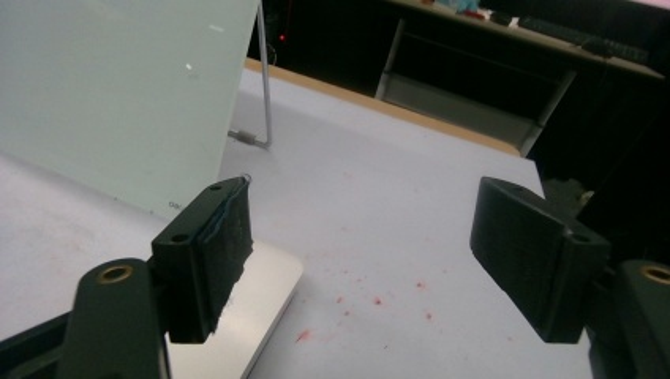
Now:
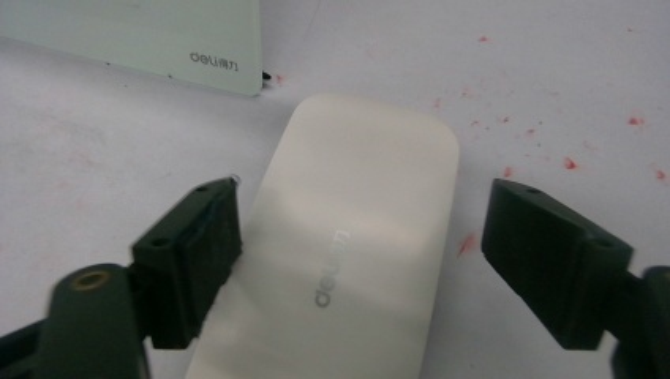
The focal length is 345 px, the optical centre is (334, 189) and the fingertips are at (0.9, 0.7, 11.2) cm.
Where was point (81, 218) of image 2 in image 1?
[56, 279]
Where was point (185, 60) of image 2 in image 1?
[165, 205]
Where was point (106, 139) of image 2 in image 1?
[95, 238]
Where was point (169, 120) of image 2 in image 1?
[140, 235]
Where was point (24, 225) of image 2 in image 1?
[13, 276]
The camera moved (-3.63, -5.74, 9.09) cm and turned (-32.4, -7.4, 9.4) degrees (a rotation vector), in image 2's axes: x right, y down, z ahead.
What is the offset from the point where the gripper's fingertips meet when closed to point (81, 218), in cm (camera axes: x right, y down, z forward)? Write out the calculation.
Match in image 1: (56, 279)
Lens distortion: small
With the camera's turn undone = (56, 279) rotated by (32.4, 7.4, -9.4) degrees = (127, 118)
Parallax in y = 118 - 218 = -100 px
Pixels from centre = 118 - 189 = -71 px
Depth = (focal length · move down - pixels from centre · move ahead) / parallax = (345 · (-5.74) - (-71) · 9.09) / (-100) = (-1980.3 - (-645.39)) / (-100) = -1334.91 / (-100) = 13.3 cm
Right of the camera = (x - centre x) · depth / focal length = (81 - 334) · 13.3 / 345 = -9.8 cm
Down from the camera = (y - centre y) · depth / focal length = (218 - 189) · 13.3 / 345 = 1.1 cm
Offset = (right, down, depth) - fingertips = (-9.8, 1.1, 13.3) - (0.9, 0.7, 11.2) = (-10.7, 0.4, 2.1) cm
Between the fingers? no
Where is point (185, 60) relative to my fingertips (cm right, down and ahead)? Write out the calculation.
Match in image 1: (165, 205)
Lens distortion: small
With the camera's turn undone = (165, 205) rotated by (32.4, 7.4, -9.4) degrees = (190, 26)
Parallax in y = 26 - 60 = -34 px
Pixels from centre = 26 - 189 = -163 px
Depth = (focal length · move down - pixels from centre · move ahead) / parallax = (345 · (-5.74) - (-163) · 9.09) / (-34) = (-1980.3 - (-1481.67)) / (-34) = -498.63 / (-34) = 14.7 cm
Right of the camera = (x - centre x) · depth / focal length = (185 - 334) · 14.7 / 345 = -6.3 cm
Down from the camera = (y - centre y) · depth / focal length = (60 - 189) · 14.7 / 345 = -5.5 cm
Offset = (right, down, depth) - fingertips = (-6.3, -5.5, 14.7) - (0.9, 0.7, 11.2) = (-7.2, -6.2, 3.5) cm
Between the fingers? no
